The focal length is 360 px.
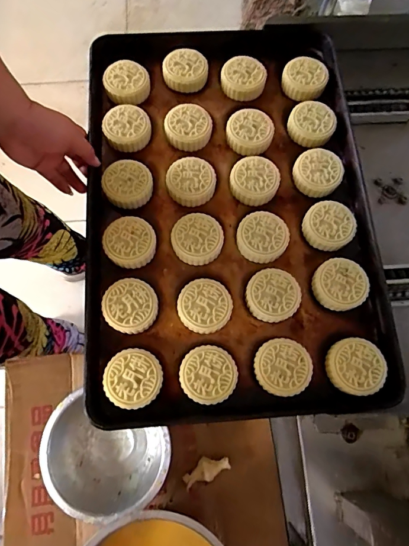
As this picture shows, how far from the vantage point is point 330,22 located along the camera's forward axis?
24.78 inches

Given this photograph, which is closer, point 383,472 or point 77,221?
point 383,472

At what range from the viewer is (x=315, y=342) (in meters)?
0.48

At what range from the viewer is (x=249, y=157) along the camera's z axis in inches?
21.32

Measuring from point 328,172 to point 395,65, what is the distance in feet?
1.12

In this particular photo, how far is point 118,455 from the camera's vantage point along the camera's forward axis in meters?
0.56

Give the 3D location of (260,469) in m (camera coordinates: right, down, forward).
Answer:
(0.086, 0.306, 0.558)

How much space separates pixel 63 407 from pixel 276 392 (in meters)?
0.31

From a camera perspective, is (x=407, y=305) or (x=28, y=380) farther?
(x=28, y=380)

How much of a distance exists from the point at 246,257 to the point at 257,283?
4.7cm

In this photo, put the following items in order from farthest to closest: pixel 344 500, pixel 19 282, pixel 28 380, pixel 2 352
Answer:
pixel 19 282, pixel 2 352, pixel 28 380, pixel 344 500

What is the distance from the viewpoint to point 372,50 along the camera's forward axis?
0.68 meters

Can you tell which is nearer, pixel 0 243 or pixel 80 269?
pixel 0 243

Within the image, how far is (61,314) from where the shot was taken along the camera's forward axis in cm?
115.2

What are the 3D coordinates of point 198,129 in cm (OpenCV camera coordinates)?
(-0.9, -21.4, 54.8)

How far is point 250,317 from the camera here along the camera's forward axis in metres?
0.50

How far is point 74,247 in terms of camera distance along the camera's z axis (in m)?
1.03

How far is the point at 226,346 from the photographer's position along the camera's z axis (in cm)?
48.3

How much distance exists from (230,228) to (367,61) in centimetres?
46.1

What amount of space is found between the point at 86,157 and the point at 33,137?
7.1 centimetres

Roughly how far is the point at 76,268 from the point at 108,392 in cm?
76.0

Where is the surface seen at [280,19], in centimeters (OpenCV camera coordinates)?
(13.0, -43.0, 62.5)

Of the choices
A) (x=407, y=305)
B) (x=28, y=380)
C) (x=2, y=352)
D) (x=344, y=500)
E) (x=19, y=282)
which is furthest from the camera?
(x=19, y=282)
